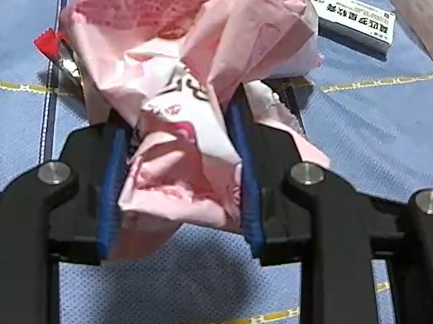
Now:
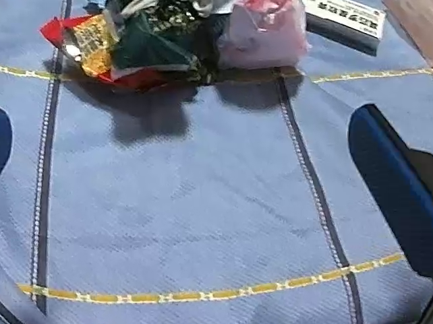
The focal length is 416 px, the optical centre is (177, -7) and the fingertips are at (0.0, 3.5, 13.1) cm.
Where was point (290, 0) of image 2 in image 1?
[305, 12]
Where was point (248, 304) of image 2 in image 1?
out of view
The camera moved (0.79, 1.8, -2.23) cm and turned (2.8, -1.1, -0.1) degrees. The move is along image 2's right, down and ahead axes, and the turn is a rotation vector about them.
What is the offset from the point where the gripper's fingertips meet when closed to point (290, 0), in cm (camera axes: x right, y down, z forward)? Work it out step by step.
Same point in image 1: (305, 12)
Lens distortion: small
With the camera's turn undone = (305, 12) rotated by (-2.8, 1.1, 0.1) degrees = (314, 33)
Shift in y = 33 - 0 = 33 px
Pixels from centre = 33 - (-7) = 40 px
Depth = (focal length · move down - pixels from centre · move ahead) / shift = (416 · 1.8 - 40 · (-2.23)) / 33 = (748.8 - (-89.2)) / 33 = 838 / 33 = 25.4 cm
Right of the camera ≈ 7.1 cm
Down from the camera ≈ 0.4 cm
Offset = (right, down, depth) - fingertips = (7.1, 0.4, 25.4) - (0.0, 3.5, 13.1) = (7.1, -3.1, 12.3) cm
Between the fingers? no
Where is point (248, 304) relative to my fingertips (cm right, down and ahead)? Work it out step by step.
Same point in image 1: out of view, so can't triangulate
Depth by eye ≈ 16.5 cm
Right of the camera ≈ 3.6 cm
Down from the camera ≈ 15.8 cm
Offset = (right, down, depth) - fingertips = (3.6, 15.8, 16.5) - (0.0, 3.5, 13.1) = (3.6, 12.3, 3.4) cm
Between the fingers? no
